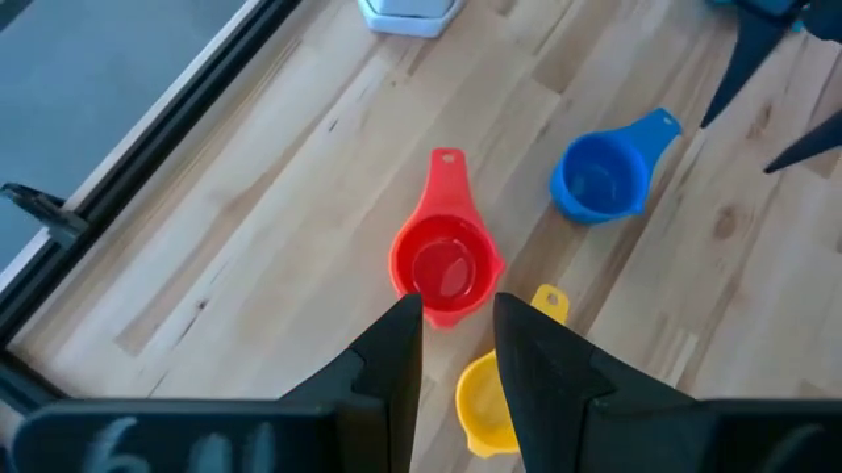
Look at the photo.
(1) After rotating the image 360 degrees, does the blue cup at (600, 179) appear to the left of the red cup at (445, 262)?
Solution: No
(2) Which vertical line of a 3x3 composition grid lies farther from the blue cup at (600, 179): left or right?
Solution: Left
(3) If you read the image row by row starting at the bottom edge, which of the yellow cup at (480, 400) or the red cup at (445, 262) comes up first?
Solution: The yellow cup
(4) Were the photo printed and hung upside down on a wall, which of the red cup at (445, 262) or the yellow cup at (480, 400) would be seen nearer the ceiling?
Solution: The yellow cup
